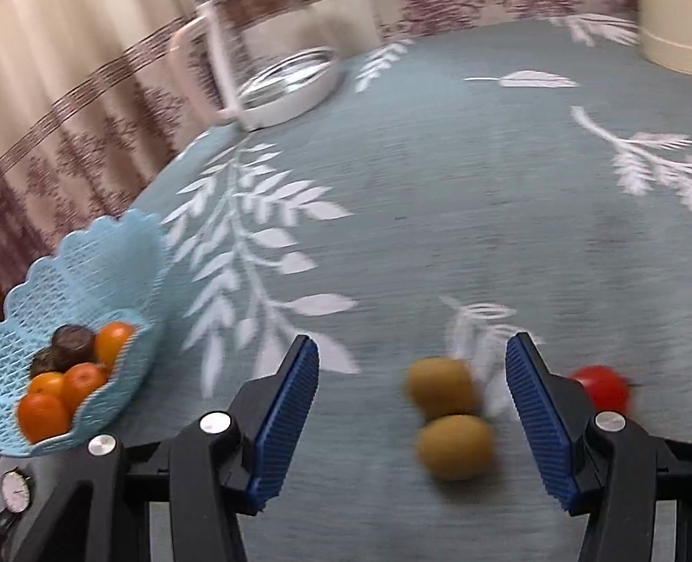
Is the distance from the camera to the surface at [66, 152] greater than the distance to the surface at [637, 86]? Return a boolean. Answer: true
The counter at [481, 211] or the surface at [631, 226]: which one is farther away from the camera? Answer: the counter at [481, 211]
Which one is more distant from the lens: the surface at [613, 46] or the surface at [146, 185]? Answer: the surface at [146, 185]
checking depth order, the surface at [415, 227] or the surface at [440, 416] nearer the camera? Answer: the surface at [440, 416]
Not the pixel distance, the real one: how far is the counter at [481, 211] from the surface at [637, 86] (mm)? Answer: about 207mm
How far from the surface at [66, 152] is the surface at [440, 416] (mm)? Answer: about 1143mm
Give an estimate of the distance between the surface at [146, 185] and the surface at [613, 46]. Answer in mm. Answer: about 931mm
